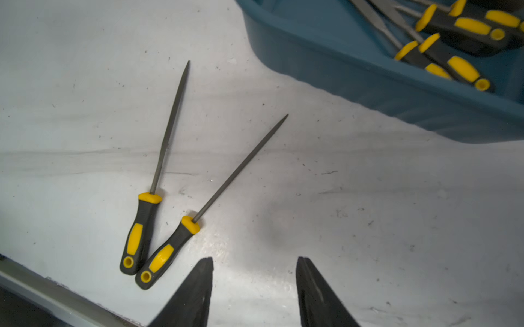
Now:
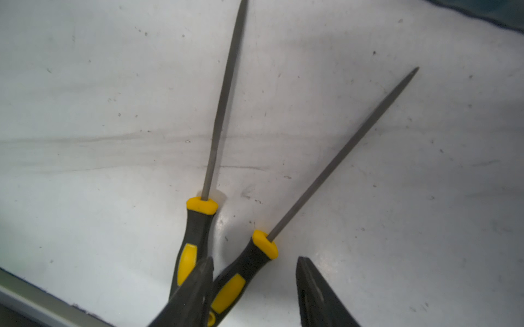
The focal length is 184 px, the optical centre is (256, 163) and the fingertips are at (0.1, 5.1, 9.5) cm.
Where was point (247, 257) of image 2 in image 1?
[178, 233]
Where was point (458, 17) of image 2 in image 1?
[309, 87]
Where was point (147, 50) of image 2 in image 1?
[123, 96]
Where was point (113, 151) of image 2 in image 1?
[92, 161]
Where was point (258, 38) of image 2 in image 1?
[194, 92]
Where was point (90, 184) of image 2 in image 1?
[72, 184]
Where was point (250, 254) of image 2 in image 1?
[180, 231]
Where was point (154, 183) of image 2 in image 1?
[119, 183]
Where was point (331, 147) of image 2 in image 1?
[237, 160]
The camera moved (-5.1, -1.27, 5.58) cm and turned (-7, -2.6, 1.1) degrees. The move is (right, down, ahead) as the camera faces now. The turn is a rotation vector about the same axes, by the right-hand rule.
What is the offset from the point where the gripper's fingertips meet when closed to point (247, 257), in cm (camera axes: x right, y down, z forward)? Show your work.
In image 1: (178, 233)
Lens distortion: small
With the camera's turn undone = (178, 233) rotated by (7, 2.6, -1.1) degrees = (191, 209)
Disparity in x = 191 - 247 = -56 px
Pixels from centre = 191 - 256 = -65 px
Depth = (focal length · move right - pixels from centre · move ahead) / disparity = (184 · (-5.1) - (-65) · 5.58) / (-56) = (-938.4 - (-362.7)) / (-56) = -575.7 / (-56) = 10.3 cm
Right of the camera ≈ -0.5 cm
Down from the camera ≈ 4.9 cm
Offset = (right, down, depth) - fingertips = (-0.5, 4.9, 10.3) - (0.1, 5.1, 9.5) = (-0.6, -0.2, 0.8) cm
Would closing now pinch that exact spot? maybe
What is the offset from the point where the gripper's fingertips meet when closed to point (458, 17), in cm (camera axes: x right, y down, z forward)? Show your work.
In image 1: (309, 87)
Lens distortion: small
With the camera's turn undone = (309, 87) rotated by (7, 2.6, -1.1) degrees = (320, 57)
Disparity in x = 320 - 458 = -138 px
Pixels from centre = 320 - 256 = 64 px
Depth = (focal length · move right - pixels from centre · move ahead) / disparity = (184 · (-5.1) - 64 · 5.58) / (-138) = (-938.4 - 357.12) / (-138) = -1295.52 / (-138) = 9.4 cm
Right of the camera ≈ 10.4 cm
Down from the camera ≈ -7.0 cm
Offset = (right, down, depth) - fingertips = (10.4, -7.0, 9.4) - (0.1, 5.1, 9.5) = (10.3, -12.1, -0.1) cm
Would closing now pinch that exact spot? no
